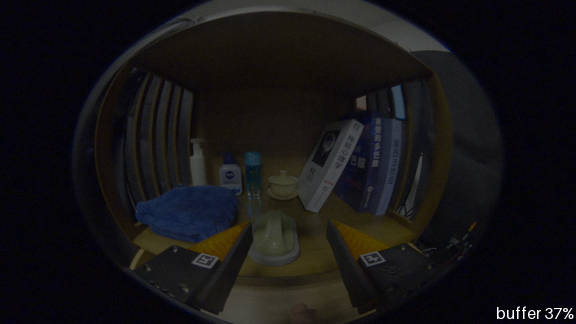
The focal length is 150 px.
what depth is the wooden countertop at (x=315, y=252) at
18.8cm
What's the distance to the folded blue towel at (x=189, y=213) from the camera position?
17.1cm
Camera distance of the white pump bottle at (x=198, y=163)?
34.5cm
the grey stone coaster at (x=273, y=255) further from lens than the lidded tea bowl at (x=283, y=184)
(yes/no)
no
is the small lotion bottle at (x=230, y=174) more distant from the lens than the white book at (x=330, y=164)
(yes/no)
yes
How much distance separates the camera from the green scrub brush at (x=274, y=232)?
17.7cm
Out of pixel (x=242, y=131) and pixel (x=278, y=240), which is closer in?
pixel (x=278, y=240)
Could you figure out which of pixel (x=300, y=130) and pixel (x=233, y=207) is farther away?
pixel (x=300, y=130)
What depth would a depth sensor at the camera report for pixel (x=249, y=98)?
40.1cm
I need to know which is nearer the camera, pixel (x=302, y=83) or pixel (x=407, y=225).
pixel (x=407, y=225)
